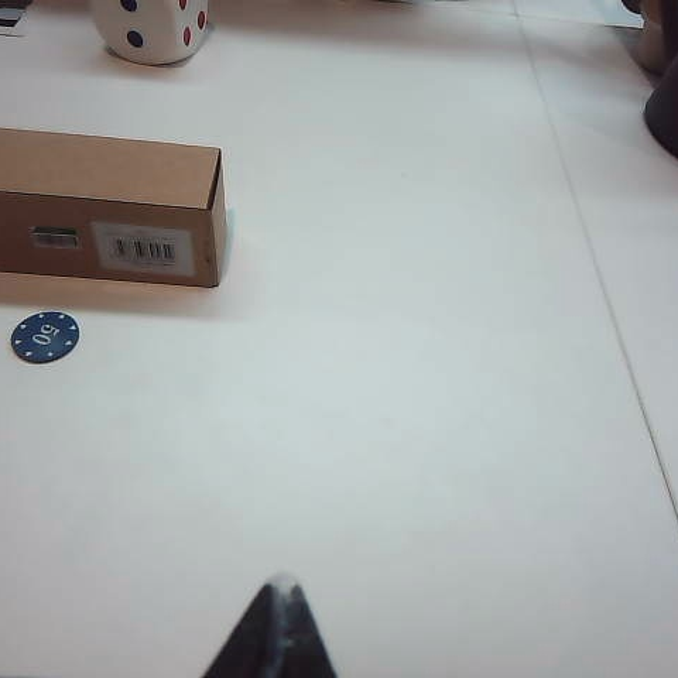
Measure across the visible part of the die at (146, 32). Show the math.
Actual size: about 9.5 cm
Opposite edges: (99, 32), (205, 32)
Size in the image = 205 - 99 = 106 px
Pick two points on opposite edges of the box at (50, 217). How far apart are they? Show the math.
Actual size: about 8.9 cm
Opposite edges: (46, 273), (58, 134)
Size in the image = sqrt((58 - 46)^2 + (273 - 134)^2) = 140 px
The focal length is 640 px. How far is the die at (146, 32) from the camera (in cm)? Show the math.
Distance from the camera = focal length * actual size / size in the image = 640 * 9.5 / 106 = 57.4 cm
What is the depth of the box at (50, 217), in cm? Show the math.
Distance from the camera = focal length * actual size / size in the image = 640 * 8.9 / 140 = 40.7 cm
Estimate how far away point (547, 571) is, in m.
0.333
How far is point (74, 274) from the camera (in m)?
0.426
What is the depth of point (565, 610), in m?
0.321
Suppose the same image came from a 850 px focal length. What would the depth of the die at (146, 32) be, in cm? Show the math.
Distance from the camera = focal length * actual size / size in the image = 850 * 9.5 / 106 = 76.2 cm
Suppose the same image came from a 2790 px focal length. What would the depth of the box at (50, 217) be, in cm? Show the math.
Distance from the camera = focal length * actual size / size in the image = 2790 * 8.9 / 140 = 177.4 cm
